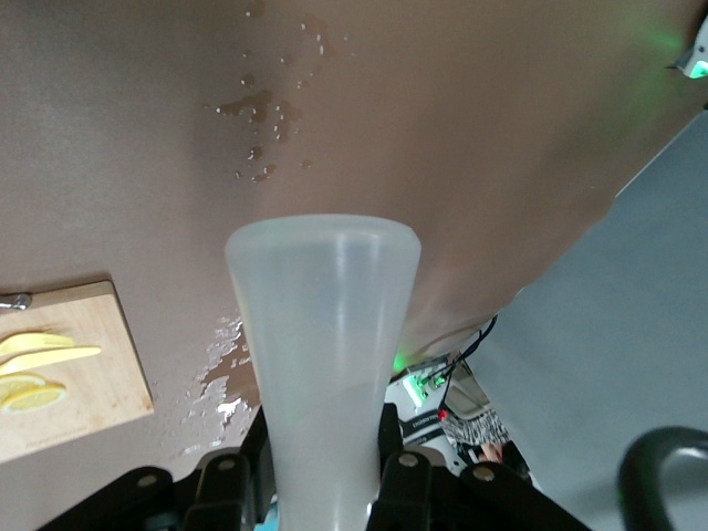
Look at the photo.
**Less than 170 cm from the camera: is that where point 531,266 is?
A: Yes
B: No**
A

**Guess how far point 325,129 is from the lens.
A: 8.7 cm
B: 36.4 cm
C: 17.8 cm
D: 74.5 cm**
B

**How far is point 508,135 from me, looking through this camera?
A: 95.4 cm
B: 24.4 cm
C: 48.2 cm
D: 188.7 cm**
C

**How far does point 202,476 lie from the point of view of this shot?
A: 11.1 cm
B: 6.1 cm**
A

**Quick one: depth of point 162,156?
A: 53.2 cm
B: 31.6 cm**
B

**What's the depth to point 41,420?
A: 51.8 cm
B: 33.4 cm
C: 80.2 cm**
A

